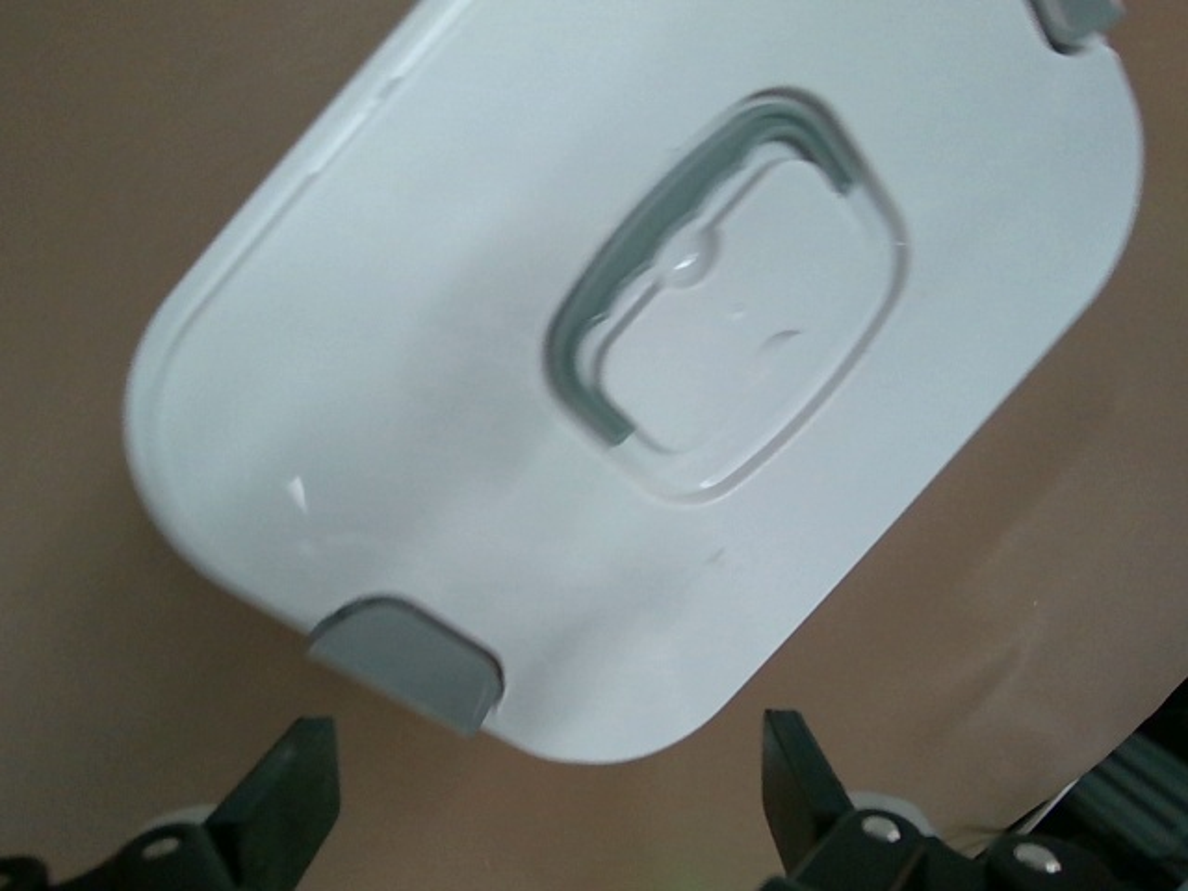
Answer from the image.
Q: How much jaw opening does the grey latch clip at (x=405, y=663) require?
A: 3.1 cm
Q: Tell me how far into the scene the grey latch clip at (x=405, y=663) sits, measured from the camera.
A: 22.9 cm
